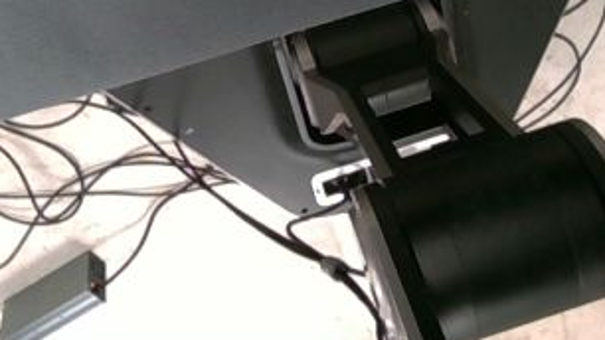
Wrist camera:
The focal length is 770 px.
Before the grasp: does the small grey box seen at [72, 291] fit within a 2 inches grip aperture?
No.
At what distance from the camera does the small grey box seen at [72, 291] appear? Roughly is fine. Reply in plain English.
The estimated depth of the small grey box seen at [72, 291] from the camera is 137 centimetres.
